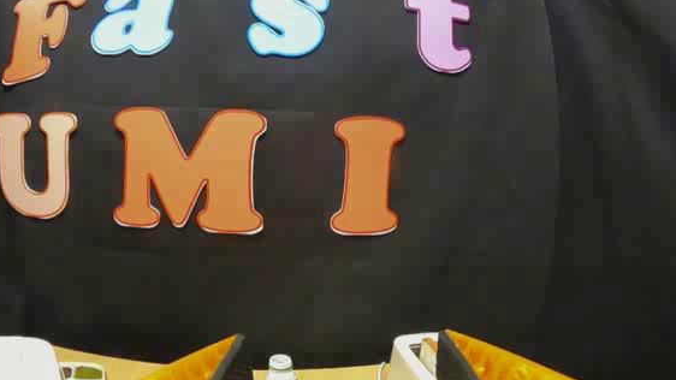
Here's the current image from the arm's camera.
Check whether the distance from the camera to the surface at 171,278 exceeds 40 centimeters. Yes
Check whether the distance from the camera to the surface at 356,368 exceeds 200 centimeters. No
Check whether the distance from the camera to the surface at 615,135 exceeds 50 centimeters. Yes
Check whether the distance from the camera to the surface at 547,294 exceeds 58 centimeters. Yes
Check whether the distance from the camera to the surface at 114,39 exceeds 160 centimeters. No
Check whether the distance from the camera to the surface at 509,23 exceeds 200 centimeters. No
